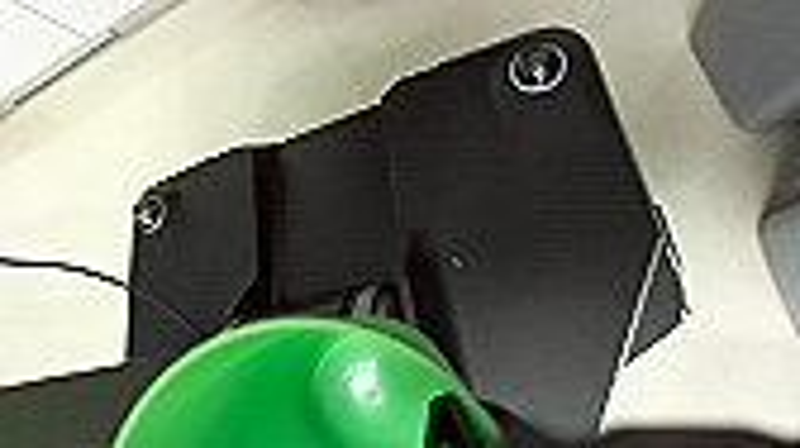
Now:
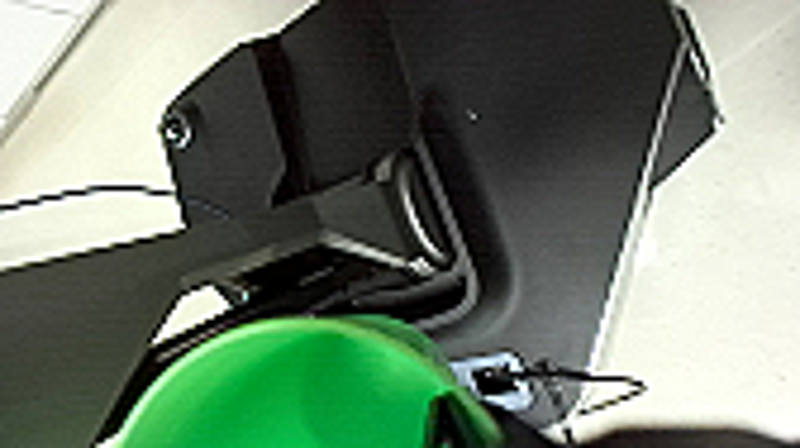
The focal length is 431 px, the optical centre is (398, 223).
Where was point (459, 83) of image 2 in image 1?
[449, 230]
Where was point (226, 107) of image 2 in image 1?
[209, 203]
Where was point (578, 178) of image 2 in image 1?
[557, 346]
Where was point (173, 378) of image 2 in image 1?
on the gripper
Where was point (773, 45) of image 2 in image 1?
[726, 243]
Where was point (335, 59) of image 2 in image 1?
[330, 181]
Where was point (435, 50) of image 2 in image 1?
[430, 194]
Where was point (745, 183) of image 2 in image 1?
[704, 367]
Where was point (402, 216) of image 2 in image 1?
hidden
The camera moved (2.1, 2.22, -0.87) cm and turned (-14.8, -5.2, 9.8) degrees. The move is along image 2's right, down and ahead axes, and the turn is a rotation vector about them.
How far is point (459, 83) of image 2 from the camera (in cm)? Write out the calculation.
In image 1: (449, 230)
Lens distortion: small
Corrected for the turn = (449, 230) rotated by (14.8, 5.2, -9.8) degrees = (482, 103)
Parallax in x = 482 − 459 = 23 px
Pixels from centre = 482 − 398 = 84 px
Depth = (focal length × move right − pixels from centre × move ahead) ÷ parallax = (431 × 2.1 − 84 × (-0.87)) ÷ 23 = (905.1 − (-73.08)) ÷ 23 = 978.18 ÷ 23 = 42.5 cm
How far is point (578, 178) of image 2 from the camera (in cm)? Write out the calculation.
In image 1: (557, 346)
Lens distortion: small
Corrected for the turn = (557, 346) rotated by (14.8, 5.2, -9.8) degrees = (607, 202)
Parallax in x = 607 − 578 = 29 px
Pixels from centre = 607 − 398 = 209 px
Depth = (focal length × move right − pixels from centre × move ahead) ÷ parallax = (431 × 2.1 − 209 × (-0.87)) ÷ 29 = (905.1 − (-181.83)) ÷ 29 = 1086.93 ÷ 29 = 37.5 cm
